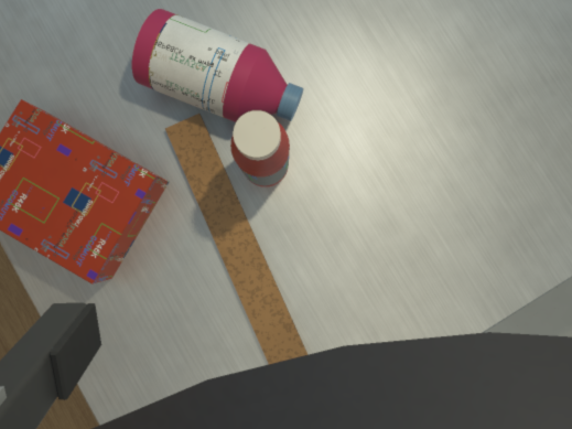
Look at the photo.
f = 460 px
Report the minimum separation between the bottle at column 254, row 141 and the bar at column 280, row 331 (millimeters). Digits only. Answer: 14
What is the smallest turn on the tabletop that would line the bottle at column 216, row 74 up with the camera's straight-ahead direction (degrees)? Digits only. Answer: 72
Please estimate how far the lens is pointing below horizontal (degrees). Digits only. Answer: 88
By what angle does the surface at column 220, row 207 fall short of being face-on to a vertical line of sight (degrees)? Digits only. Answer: 0
